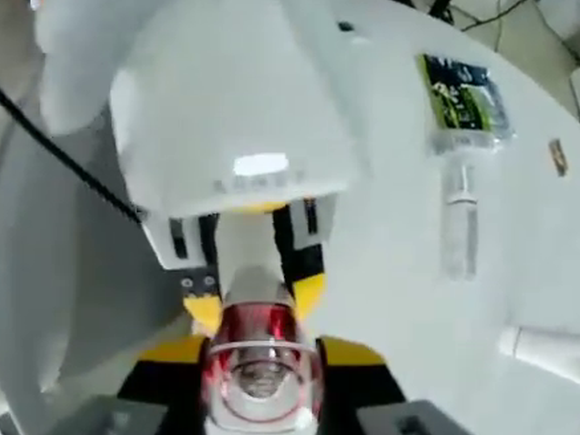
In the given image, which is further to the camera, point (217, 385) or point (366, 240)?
point (366, 240)

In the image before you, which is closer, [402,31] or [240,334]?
[240,334]

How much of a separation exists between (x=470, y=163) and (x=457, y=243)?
98mm

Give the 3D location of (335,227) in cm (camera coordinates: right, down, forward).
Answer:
(4.3, 0.9, 26.3)

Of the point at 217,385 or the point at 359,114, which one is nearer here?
the point at 217,385

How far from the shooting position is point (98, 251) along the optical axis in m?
0.19

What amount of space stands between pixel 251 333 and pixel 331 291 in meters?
0.17

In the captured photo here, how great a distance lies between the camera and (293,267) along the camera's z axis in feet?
0.49

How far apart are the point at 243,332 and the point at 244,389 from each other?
0.093ft

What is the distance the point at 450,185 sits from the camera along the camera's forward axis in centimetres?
27.9

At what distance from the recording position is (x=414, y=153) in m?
0.28

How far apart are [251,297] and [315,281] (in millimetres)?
43

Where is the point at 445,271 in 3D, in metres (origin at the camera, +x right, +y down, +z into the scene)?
(0.171, 0.058, 0.267)

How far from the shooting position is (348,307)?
0.837ft

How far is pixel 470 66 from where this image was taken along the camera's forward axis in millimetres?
309

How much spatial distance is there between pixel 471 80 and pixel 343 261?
325 mm

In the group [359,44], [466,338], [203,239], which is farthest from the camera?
[359,44]

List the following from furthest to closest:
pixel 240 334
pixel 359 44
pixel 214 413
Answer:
pixel 359 44 > pixel 240 334 > pixel 214 413

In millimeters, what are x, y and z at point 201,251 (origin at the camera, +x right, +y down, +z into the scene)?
(-43, 17, 131)

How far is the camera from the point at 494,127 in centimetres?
29.5

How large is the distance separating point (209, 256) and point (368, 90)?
25.7 centimetres

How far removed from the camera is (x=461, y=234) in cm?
25.3

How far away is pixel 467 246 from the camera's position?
0.803 ft
